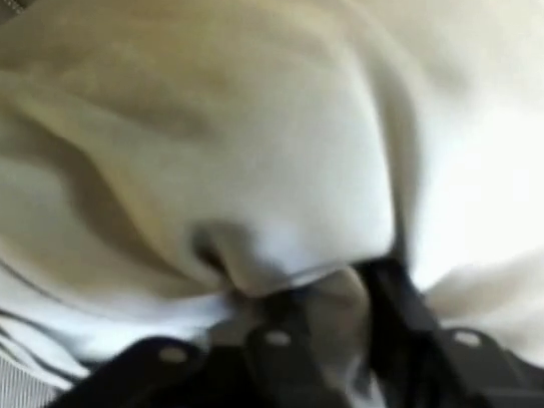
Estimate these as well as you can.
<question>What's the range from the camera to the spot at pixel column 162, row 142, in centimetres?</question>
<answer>14.9 centimetres</answer>
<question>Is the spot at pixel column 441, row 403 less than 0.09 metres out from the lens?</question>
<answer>No</answer>
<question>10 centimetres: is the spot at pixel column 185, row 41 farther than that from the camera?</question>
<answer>Yes</answer>
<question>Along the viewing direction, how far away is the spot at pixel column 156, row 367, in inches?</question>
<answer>4.5 inches</answer>
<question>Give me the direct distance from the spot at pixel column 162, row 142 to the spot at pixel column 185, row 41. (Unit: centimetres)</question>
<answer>2.1 centimetres</answer>
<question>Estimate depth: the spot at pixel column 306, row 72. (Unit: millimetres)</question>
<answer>151 millimetres</answer>
